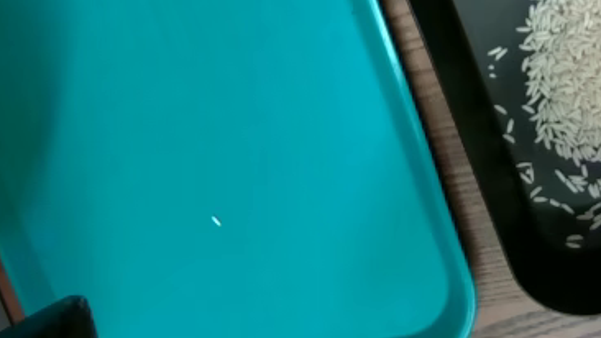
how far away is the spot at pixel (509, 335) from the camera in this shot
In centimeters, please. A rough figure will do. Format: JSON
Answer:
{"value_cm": 26}
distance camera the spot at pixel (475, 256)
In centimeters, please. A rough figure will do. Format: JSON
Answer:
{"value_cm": 26}
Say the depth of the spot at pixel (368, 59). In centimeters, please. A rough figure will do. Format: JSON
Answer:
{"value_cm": 25}
